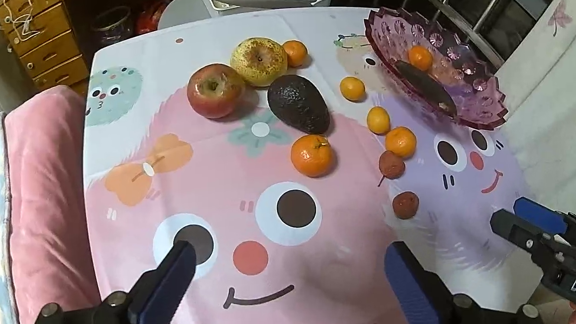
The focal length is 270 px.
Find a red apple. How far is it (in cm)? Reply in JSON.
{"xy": [214, 91], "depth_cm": 27.0}
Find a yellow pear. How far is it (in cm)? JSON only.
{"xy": [259, 62], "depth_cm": 30.2}
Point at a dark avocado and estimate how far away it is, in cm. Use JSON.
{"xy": [297, 104], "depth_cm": 27.9}
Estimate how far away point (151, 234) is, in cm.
24.1
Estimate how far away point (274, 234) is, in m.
0.260
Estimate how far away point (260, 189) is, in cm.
27.9
